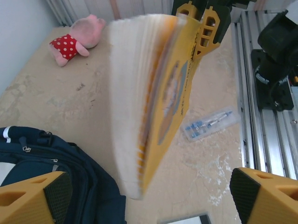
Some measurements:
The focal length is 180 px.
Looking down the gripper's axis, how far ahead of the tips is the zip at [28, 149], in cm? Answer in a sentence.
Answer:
Projected onto the approach axis, the distance from the fingertips to the zip at [28, 149] comes to 24.4 cm.
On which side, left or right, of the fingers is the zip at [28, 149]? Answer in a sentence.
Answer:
With the gripper as reference, the zip at [28, 149] sits to the left.
